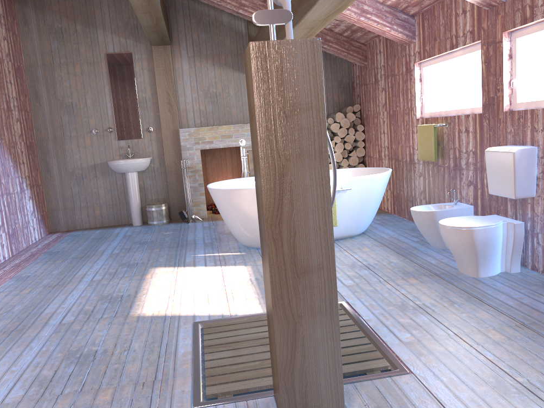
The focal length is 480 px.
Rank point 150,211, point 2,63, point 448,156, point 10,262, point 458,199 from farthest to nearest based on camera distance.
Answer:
1. point 150,211
2. point 2,63
3. point 10,262
4. point 448,156
5. point 458,199

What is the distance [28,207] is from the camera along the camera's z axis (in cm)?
618

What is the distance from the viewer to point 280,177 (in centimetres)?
177

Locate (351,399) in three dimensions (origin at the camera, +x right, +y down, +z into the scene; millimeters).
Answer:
(342, 839, 2077)

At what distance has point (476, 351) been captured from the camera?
94.6 inches

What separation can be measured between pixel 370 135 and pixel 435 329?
4376mm

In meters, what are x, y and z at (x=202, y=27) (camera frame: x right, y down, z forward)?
(-0.98, -2.51, 6.85)

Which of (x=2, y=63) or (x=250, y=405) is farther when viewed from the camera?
(x=2, y=63)

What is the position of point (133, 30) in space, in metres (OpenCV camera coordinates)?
(-1.92, -2.41, 6.72)

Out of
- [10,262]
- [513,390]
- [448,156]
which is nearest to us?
[513,390]

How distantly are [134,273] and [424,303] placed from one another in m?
2.57

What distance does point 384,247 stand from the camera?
4.54 metres

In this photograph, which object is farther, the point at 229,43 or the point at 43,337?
the point at 229,43

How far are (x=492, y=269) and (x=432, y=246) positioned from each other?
0.94 m

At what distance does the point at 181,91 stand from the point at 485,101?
4.35 meters

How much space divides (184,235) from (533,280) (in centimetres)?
385

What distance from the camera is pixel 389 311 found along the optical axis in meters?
3.01

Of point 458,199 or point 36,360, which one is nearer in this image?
point 36,360

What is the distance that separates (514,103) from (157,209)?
4.65m

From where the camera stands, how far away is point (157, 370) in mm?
2494

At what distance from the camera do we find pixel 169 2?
675 centimetres

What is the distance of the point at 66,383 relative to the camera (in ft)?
7.98

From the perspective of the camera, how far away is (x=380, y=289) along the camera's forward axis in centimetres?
341
